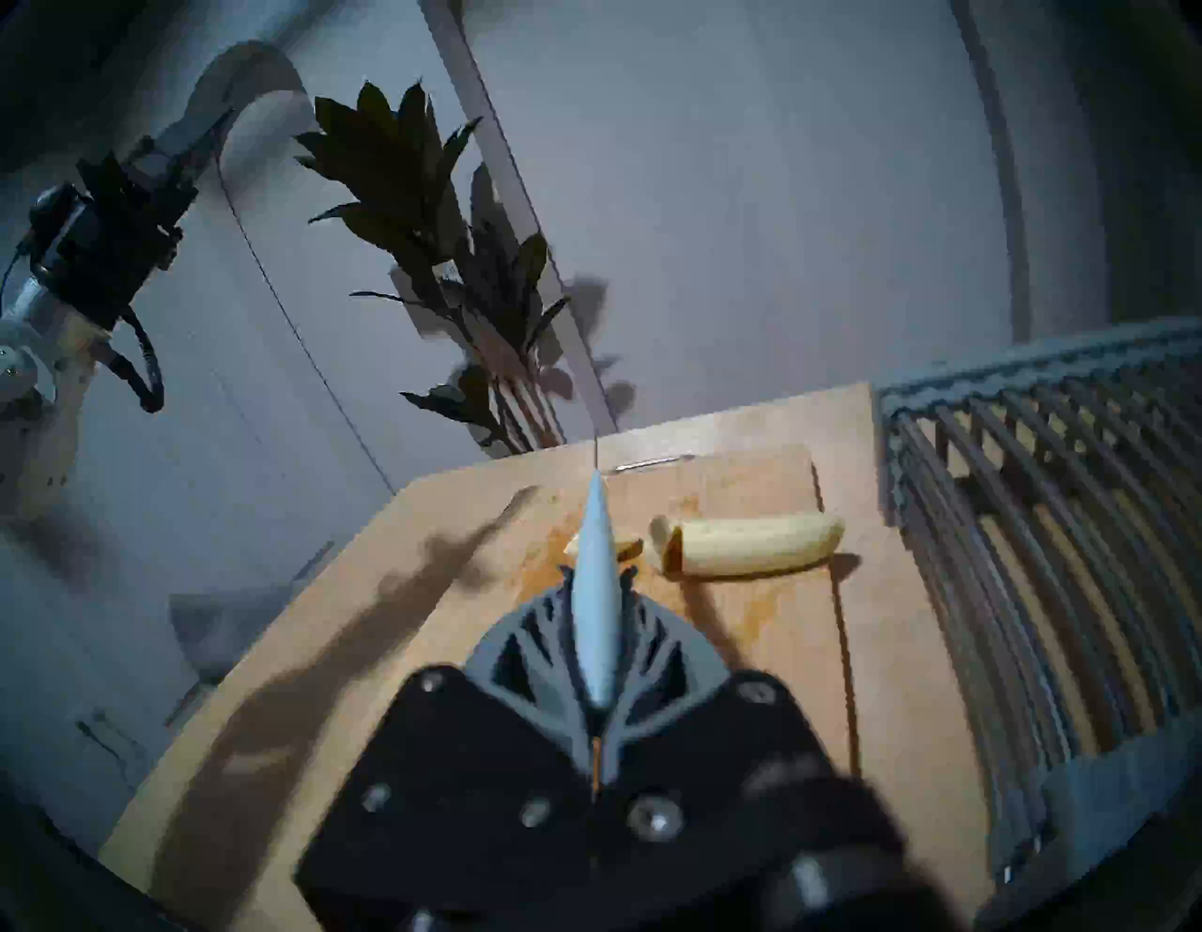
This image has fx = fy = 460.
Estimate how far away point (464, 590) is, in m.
0.328
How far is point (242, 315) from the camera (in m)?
1.733
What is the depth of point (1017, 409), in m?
0.172
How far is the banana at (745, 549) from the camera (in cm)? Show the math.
Actual size ≈ 2.9 cm
Opposite edges: (745, 518), (746, 574)
Apparent size = √((746 − 745)² + (574 − 518)²) = 56 px
Distance from the camera = focal length × actual size / apparent size = 460 × 2.9 / 56 = 23.8 cm
